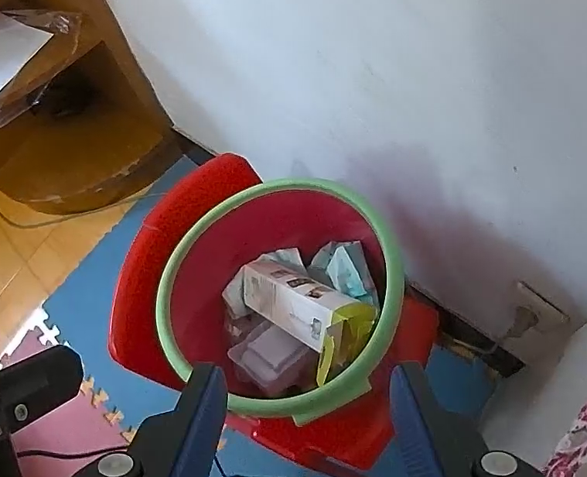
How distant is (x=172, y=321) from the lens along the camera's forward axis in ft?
1.56

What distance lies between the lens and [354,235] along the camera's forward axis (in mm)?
523

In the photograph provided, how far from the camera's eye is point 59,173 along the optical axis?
108.7 cm

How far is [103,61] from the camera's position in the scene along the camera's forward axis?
2.941ft

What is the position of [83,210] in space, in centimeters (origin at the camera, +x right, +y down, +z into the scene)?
(-53.1, -7.4, 112.6)

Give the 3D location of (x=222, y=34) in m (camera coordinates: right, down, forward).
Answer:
(-0.093, -0.264, 0.573)

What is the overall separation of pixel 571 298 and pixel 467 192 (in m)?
0.18

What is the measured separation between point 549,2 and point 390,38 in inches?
6.30

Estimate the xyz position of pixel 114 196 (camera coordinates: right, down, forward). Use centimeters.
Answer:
(-44.3, -10.5, 111.7)

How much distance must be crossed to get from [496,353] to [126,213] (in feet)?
2.90

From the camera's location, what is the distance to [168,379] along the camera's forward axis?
527 mm

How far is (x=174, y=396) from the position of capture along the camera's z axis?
0.92m

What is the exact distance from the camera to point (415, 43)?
0.37 metres

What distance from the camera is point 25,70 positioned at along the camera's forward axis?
2.499 feet

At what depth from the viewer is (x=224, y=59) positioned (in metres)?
0.63

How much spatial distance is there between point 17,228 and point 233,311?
92.3 centimetres

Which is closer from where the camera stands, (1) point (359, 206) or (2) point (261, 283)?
(1) point (359, 206)

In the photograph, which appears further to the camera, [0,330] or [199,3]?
[0,330]

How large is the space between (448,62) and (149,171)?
88.3 centimetres

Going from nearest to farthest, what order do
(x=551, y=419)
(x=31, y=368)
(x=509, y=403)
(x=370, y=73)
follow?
(x=31, y=368) → (x=551, y=419) → (x=370, y=73) → (x=509, y=403)

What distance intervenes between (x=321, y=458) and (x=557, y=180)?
0.48 m

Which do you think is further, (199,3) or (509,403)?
(509,403)

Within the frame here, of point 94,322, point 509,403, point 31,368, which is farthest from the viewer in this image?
point 94,322
